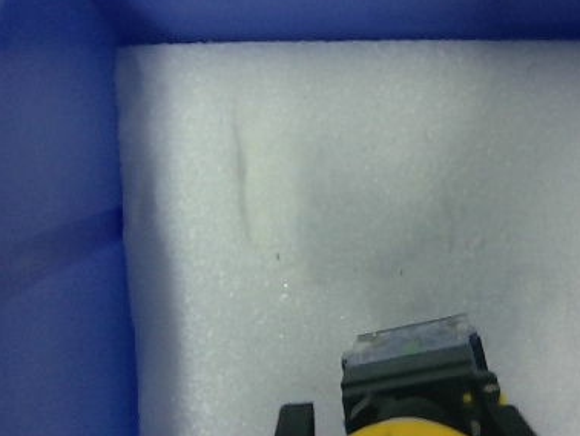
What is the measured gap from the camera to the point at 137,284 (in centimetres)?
23.6

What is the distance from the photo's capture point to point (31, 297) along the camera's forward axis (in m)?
0.181

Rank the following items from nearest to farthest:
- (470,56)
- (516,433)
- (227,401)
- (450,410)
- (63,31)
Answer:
(516,433)
(450,410)
(63,31)
(470,56)
(227,401)

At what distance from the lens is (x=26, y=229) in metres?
0.178

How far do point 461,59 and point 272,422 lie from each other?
132 mm

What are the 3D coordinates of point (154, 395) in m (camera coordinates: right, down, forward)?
(-0.044, 0.058, 0.239)

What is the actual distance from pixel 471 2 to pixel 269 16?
0.060 m

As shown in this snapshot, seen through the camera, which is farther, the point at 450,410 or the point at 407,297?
the point at 407,297

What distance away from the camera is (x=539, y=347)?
22.5 centimetres

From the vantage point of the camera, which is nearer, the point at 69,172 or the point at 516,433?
the point at 516,433

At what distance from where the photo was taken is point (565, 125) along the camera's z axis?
8.43 inches

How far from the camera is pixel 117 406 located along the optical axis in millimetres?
230

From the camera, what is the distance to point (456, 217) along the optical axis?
0.221 meters

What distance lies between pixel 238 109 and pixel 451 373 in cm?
10.5

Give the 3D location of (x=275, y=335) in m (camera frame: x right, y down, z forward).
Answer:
(-0.005, 0.038, 0.232)

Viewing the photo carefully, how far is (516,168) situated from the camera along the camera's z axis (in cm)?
21.7

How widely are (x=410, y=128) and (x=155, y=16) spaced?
84mm

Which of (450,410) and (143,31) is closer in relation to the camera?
(450,410)

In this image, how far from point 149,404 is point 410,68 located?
0.452ft

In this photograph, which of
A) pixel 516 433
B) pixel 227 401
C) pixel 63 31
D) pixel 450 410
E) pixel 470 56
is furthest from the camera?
pixel 227 401

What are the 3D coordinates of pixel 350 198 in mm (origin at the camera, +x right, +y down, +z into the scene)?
(19, -6, 224)

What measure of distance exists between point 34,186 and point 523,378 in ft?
0.517

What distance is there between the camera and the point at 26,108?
177mm
